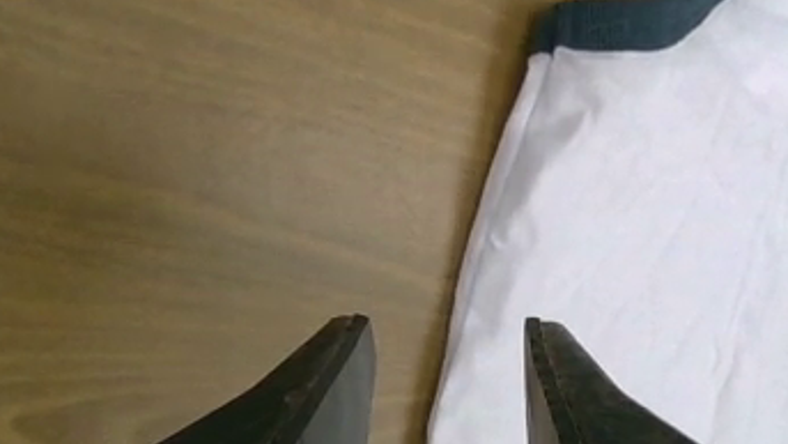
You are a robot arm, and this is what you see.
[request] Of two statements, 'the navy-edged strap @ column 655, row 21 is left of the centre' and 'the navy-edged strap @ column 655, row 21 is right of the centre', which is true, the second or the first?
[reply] The second
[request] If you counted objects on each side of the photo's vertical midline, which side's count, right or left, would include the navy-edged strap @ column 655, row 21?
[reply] Right
